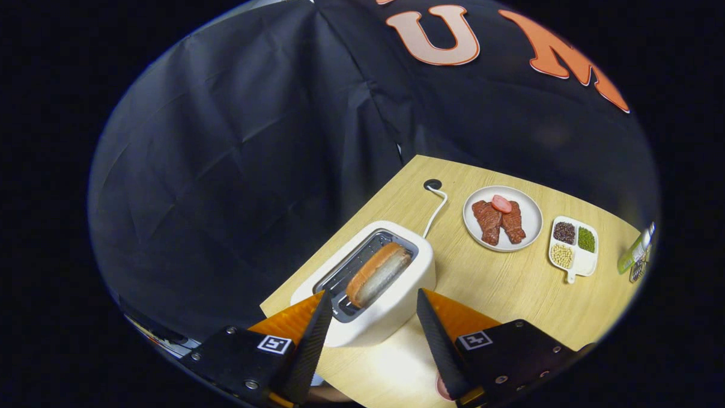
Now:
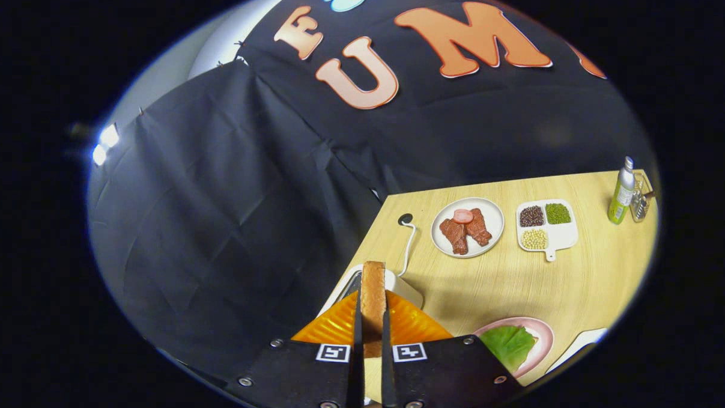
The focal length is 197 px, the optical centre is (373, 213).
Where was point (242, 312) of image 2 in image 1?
[213, 246]
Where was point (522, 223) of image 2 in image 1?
[556, 235]
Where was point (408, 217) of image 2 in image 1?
[436, 183]
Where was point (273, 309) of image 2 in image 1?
[247, 249]
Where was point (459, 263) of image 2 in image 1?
[484, 253]
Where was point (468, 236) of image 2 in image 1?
[502, 228]
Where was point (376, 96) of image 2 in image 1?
[448, 56]
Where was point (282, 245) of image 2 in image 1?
[280, 178]
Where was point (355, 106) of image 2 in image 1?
[418, 58]
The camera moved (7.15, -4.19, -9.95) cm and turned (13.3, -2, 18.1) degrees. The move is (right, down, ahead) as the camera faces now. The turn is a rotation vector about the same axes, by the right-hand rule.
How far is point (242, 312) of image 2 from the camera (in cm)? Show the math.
Match in image 1: (213, 246)
Lens distortion: too large to triangulate
Estimated depth: about 65.0 cm
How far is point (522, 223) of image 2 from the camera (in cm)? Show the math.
Match in image 1: (556, 235)
Lens distortion: too large to triangulate
Estimated depth: about 38.2 cm
